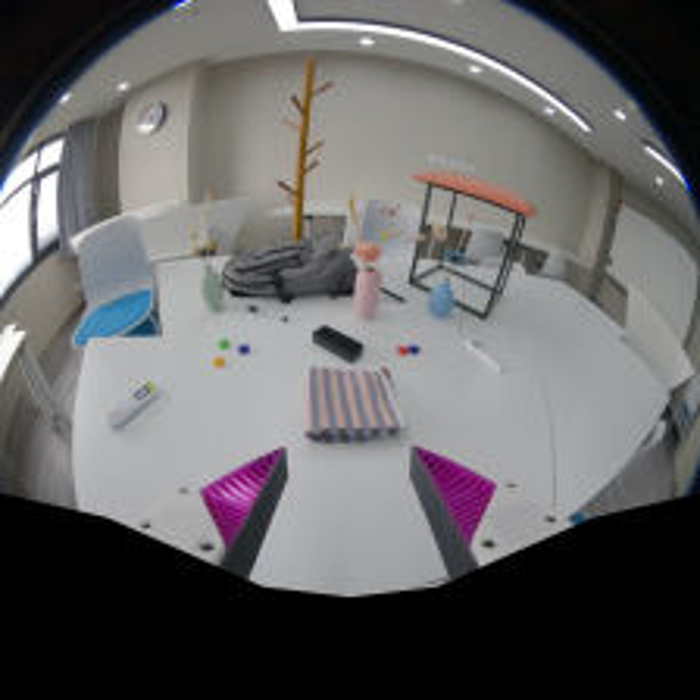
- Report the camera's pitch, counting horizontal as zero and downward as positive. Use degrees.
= 39
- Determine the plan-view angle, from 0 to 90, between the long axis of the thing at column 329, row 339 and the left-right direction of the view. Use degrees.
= 35
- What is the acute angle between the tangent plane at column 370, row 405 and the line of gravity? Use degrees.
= 83
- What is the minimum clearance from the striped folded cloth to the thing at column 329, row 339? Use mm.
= 50
